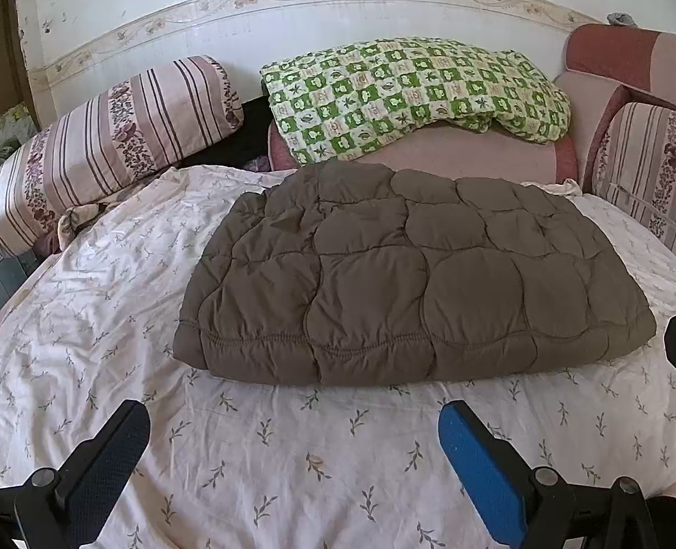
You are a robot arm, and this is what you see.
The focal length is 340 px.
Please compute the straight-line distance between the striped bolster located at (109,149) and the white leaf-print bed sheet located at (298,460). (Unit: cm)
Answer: It's about 75.6 cm.
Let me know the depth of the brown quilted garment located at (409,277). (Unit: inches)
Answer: The camera is 11.6 in from the brown quilted garment located at (409,277).
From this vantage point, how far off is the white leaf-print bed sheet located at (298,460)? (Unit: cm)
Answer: Somewhere near 23.8 cm.
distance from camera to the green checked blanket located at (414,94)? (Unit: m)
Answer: Looks like 0.627 m.
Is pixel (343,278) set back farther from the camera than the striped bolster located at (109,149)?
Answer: no
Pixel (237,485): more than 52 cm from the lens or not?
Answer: no
